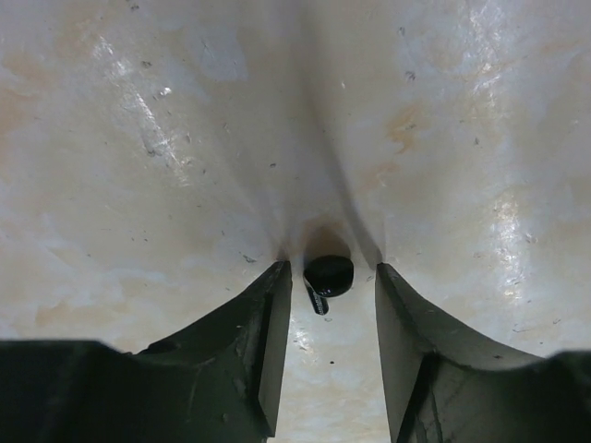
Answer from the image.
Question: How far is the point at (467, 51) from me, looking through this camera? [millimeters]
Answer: 102mm

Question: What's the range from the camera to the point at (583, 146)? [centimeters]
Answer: 11.7cm

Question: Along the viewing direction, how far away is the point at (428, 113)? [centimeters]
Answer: 11.3cm

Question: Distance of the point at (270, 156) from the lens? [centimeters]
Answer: 12.3cm

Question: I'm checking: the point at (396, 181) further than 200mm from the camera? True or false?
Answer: False

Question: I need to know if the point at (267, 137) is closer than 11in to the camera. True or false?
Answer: True

